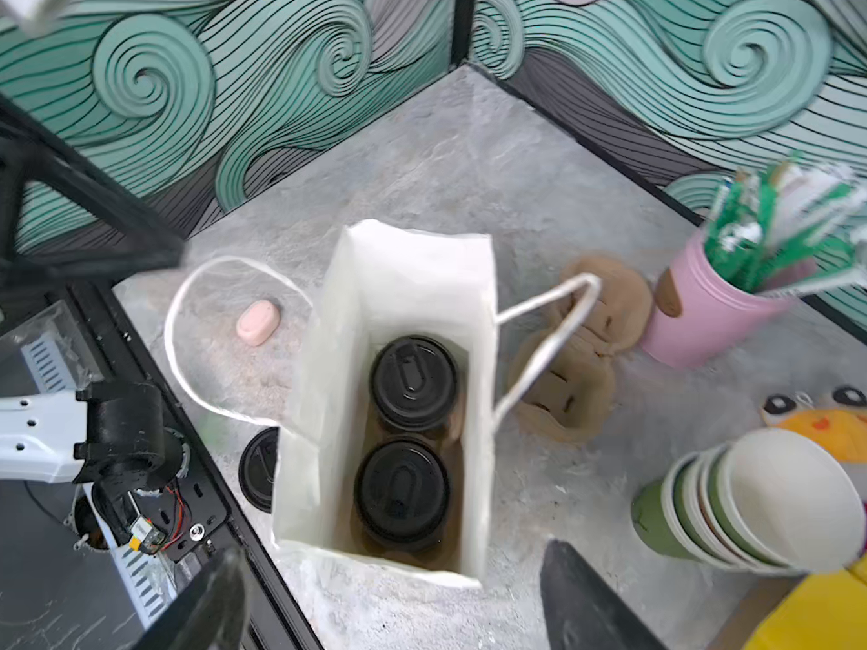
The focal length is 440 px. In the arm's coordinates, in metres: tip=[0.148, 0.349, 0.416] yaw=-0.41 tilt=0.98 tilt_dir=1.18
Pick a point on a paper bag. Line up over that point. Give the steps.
Paper bag: pixel (399, 275)
Spot straight below the gripper: (399, 577)
Offset right in the picture ≈ 0.005 m
Offset up in the picture ≈ 0.208 m
Picture right, in the arm's axes = (cos(yaw), sin(yaw)) = (cos(-0.41), sin(-0.41)) = (0.917, -0.399)
Picture up, in the arm's axes = (-sin(yaw), cos(yaw)) = (0.399, 0.917)
Move = offset right × picture right + offset up × picture up = 0.005 × (0.917, -0.399) + 0.208 × (0.399, 0.917) = (0.088, 0.189) m
Target = tip + move = (0.148, 0.349) + (0.088, 0.189) = (0.236, 0.538) m
Length of the move = √(0.088² + 0.189²) = 0.208 m
Lined up to begin with (within 0.02 m)? 0.208 ≥ 0.02, so no
